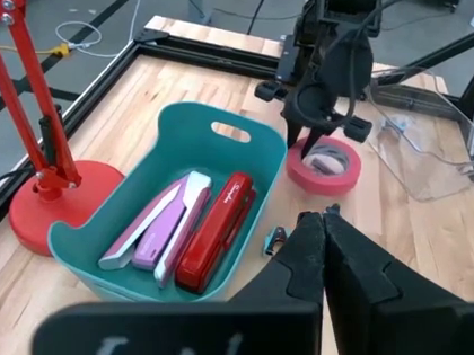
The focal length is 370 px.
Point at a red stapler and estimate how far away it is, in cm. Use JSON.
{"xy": [213, 233], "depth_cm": 45.0}
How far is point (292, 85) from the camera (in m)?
0.78
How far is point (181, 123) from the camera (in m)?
0.52
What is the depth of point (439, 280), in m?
0.53
